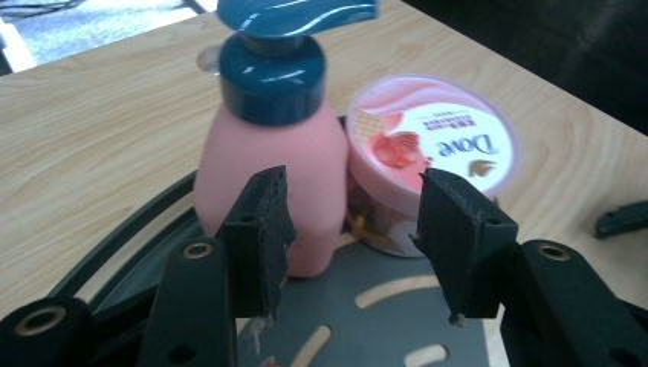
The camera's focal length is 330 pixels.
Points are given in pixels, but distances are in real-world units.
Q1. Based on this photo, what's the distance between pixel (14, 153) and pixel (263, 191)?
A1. approx. 25.5cm

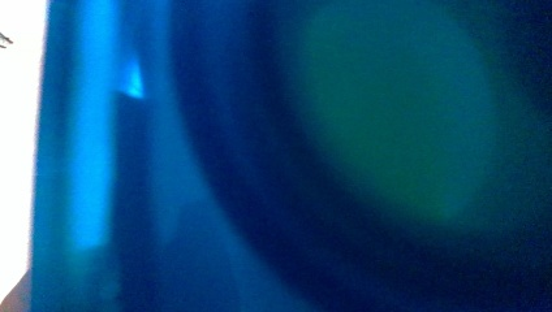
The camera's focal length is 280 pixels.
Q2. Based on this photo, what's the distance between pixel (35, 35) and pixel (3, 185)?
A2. approx. 15.3cm

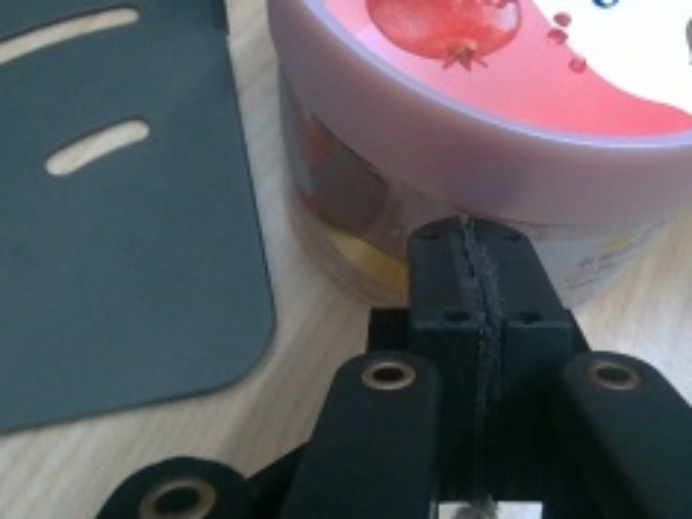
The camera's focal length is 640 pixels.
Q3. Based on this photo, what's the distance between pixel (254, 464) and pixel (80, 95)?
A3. approx. 10.4cm

